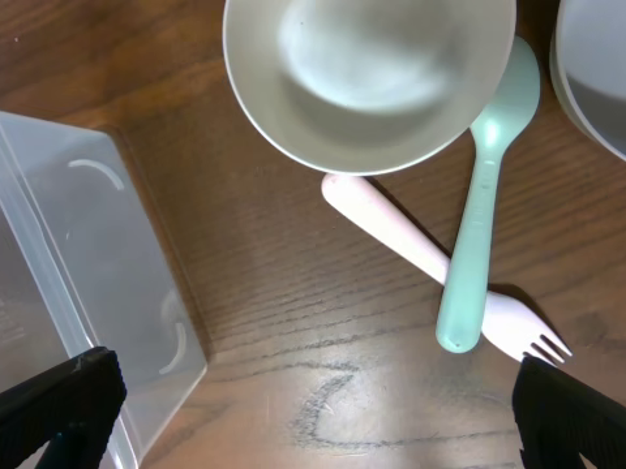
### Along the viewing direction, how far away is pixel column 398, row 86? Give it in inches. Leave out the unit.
8.5

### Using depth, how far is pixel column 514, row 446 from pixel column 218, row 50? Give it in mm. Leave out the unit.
273

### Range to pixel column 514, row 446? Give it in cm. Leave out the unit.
23.2

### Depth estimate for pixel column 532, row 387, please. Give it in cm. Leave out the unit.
8.5

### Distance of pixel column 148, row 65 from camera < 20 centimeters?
No.

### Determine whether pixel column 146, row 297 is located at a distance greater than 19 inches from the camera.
No.

